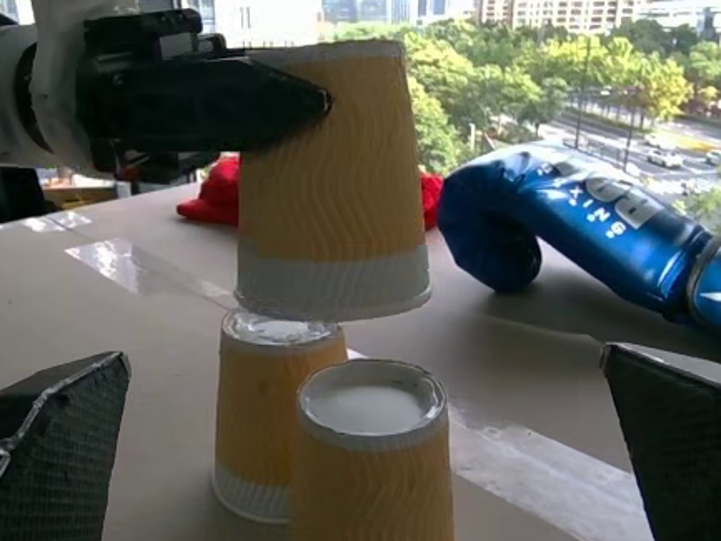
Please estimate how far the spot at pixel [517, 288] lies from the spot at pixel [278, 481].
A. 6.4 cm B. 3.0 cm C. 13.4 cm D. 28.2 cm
D.

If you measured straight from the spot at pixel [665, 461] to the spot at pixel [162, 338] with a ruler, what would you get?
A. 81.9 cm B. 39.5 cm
B.

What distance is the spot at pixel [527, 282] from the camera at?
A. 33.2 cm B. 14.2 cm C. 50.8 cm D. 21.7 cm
C.

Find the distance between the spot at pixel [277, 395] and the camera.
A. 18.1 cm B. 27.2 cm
B.

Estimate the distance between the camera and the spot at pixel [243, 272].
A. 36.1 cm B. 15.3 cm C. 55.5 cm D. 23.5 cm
D.

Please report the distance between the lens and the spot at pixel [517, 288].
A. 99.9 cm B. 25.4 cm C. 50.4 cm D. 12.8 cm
C.

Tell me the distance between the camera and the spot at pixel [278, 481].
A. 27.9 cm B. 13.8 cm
A.

